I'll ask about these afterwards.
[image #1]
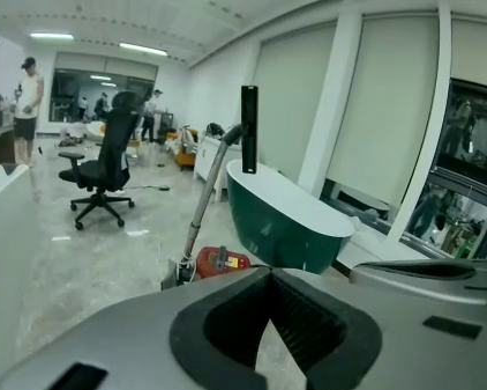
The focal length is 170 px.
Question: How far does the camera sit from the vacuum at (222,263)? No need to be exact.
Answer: Approximately 0.7 metres.

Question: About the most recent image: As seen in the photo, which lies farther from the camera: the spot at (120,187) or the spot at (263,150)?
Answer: The spot at (263,150).

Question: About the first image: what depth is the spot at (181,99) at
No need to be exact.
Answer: Approximately 5.0 metres.

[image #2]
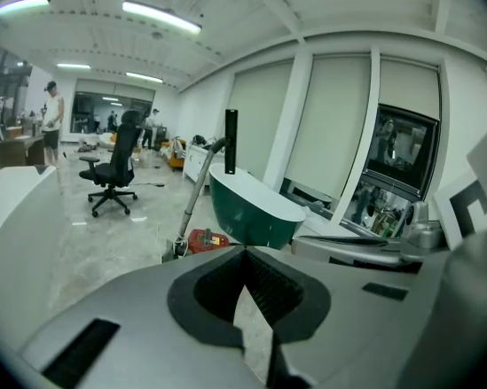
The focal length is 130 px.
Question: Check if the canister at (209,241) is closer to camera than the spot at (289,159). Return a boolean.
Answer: True

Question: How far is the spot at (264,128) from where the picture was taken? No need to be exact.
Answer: Approximately 2.0 metres.

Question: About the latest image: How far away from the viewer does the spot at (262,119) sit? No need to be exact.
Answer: Approximately 2.0 metres.

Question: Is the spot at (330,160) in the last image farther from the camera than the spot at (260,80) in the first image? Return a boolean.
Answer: False

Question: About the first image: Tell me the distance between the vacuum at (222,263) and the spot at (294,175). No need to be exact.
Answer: Approximately 1.6 metres.

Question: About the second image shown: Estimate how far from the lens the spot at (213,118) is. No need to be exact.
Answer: Approximately 2.7 metres.

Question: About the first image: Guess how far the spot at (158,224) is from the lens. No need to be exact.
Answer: Approximately 1.6 metres.

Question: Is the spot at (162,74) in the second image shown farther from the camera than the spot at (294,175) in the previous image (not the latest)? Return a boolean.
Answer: True

